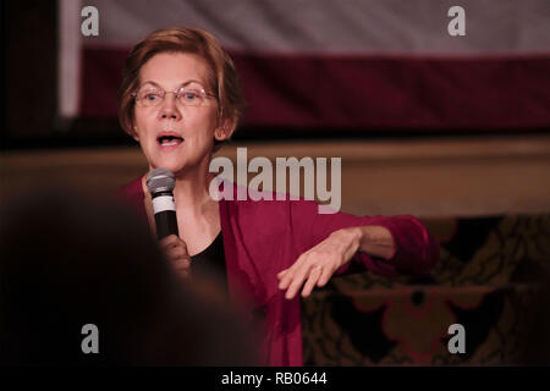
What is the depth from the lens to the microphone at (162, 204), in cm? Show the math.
Opposite edges: (157, 168), (171, 235)
Physical size across the view ≈ 11.4 cm
Apparent size = √((171 - 157)² + (235 - 168)²) = 68 px
Focal length ≈ 4370 px
Distance from the camera = focal length × physical size / apparent size = 4370 × 11.4 / 68 = 732.6 cm
